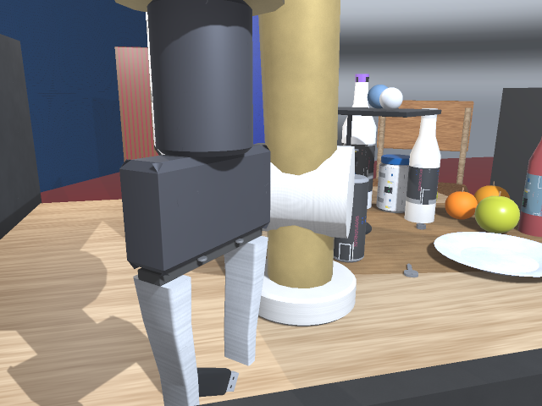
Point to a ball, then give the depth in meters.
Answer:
[390, 99], 0.668 meters

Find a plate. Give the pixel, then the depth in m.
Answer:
(493,252), 0.705 m

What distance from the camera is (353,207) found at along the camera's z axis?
643 millimetres

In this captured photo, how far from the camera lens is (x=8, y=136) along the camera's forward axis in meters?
0.832

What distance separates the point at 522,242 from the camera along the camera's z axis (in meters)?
0.725

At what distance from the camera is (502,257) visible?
2.240ft

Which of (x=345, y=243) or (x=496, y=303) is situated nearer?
(x=496, y=303)

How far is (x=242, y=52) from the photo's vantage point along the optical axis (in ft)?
0.669

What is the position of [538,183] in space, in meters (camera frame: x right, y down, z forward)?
(0.492, -0.035, 0.780)

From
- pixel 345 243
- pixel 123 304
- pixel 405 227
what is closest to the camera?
pixel 123 304

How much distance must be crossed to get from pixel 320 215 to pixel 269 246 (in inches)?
3.42

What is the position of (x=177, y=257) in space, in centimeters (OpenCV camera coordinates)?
(-4.5, 2.6, 20.3)

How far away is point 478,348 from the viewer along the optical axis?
0.446m

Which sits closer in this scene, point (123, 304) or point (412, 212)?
point (123, 304)

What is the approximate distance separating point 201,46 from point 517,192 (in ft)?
4.205

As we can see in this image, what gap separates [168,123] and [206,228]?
0.056m

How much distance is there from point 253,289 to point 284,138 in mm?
220

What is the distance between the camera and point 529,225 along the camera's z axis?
0.802 metres

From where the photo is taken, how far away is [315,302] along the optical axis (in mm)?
476
